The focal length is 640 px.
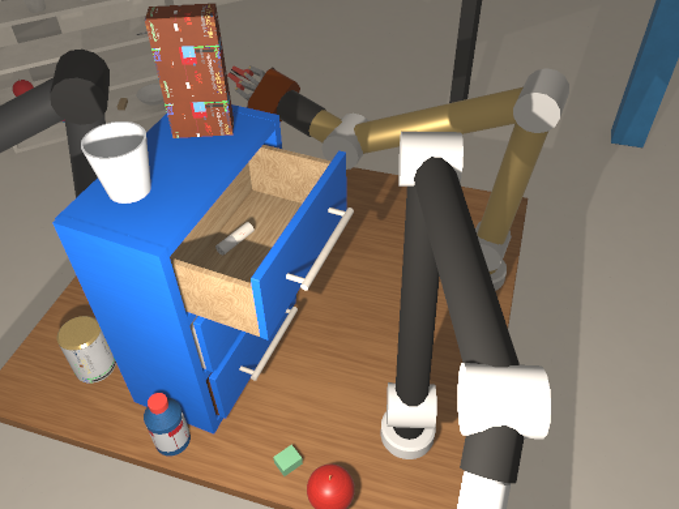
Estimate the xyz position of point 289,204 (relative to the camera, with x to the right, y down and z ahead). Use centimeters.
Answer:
(-8.3, -8.2, 104.1)

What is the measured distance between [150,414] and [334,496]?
1.022 ft

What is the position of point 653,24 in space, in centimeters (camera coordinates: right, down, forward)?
(114.6, -84.1, 233.2)

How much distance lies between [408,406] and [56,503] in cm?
116.8

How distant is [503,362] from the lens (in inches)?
23.79

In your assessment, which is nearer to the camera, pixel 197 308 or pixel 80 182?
pixel 197 308

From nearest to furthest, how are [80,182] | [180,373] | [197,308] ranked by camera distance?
1. [197,308]
2. [180,373]
3. [80,182]

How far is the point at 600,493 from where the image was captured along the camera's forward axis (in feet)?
5.465

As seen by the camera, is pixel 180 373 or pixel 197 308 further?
pixel 180 373

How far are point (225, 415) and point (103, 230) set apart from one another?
0.420m

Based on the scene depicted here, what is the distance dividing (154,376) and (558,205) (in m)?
1.864

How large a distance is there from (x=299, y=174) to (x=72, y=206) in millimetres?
338

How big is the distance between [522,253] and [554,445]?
0.736m

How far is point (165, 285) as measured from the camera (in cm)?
81.0

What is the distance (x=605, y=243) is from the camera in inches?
90.61

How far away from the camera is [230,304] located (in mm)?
832

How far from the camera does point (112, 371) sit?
1.173 m

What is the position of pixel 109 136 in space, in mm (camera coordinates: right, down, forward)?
(-304, -156, 834)

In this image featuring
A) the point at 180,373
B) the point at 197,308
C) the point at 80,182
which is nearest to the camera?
the point at 197,308

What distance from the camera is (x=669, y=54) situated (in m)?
2.390

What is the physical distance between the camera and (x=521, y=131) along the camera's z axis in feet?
3.380

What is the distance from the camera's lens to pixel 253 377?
1.065 m
